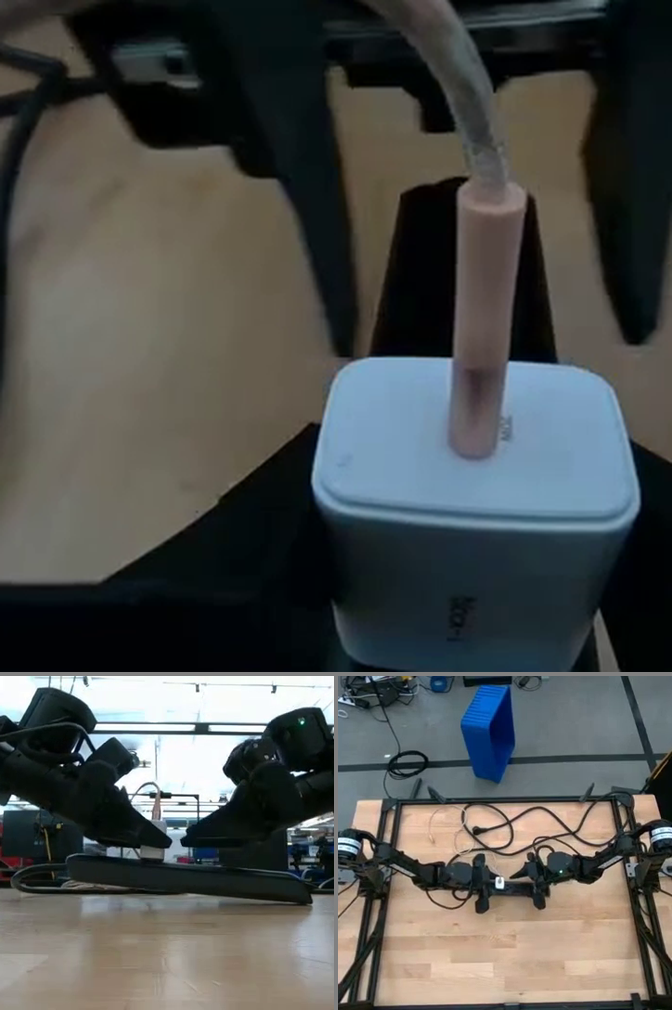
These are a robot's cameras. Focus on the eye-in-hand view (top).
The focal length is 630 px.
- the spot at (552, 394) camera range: 0.085 metres
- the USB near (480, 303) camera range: 0.071 metres
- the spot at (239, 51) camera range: 0.133 metres
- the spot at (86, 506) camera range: 0.190 metres
